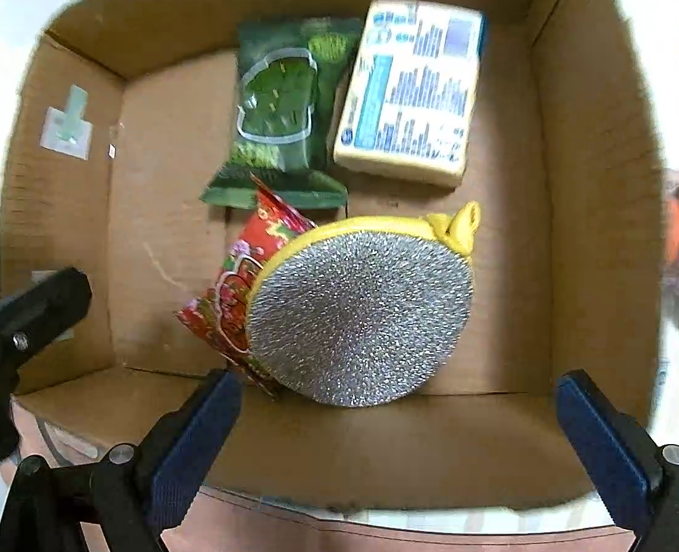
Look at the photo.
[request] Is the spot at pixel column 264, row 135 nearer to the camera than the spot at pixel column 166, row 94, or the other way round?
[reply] the spot at pixel column 264, row 135
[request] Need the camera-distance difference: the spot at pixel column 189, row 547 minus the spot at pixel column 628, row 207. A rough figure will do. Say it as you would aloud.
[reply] fifteen centimetres
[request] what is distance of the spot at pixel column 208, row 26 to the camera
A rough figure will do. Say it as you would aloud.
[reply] twenty centimetres
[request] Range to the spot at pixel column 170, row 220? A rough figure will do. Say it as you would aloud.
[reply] twenty-four centimetres
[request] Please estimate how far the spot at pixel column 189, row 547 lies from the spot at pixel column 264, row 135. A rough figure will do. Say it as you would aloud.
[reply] thirty-five centimetres
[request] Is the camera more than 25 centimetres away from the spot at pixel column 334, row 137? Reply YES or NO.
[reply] NO
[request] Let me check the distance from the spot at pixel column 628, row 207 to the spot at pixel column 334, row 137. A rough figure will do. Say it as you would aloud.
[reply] fourteen centimetres
